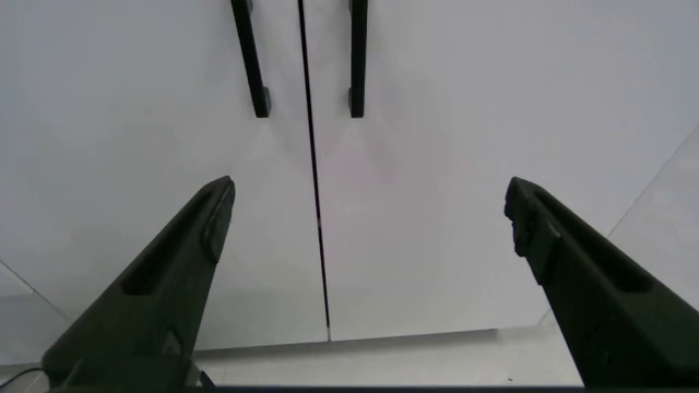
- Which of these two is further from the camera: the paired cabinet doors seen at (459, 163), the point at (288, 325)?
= point at (288, 325)
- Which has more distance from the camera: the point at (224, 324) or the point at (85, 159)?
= point at (224, 324)
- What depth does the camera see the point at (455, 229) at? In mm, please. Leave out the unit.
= 444
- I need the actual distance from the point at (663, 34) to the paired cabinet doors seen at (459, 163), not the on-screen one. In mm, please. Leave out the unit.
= 190
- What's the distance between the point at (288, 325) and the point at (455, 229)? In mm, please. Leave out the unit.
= 322
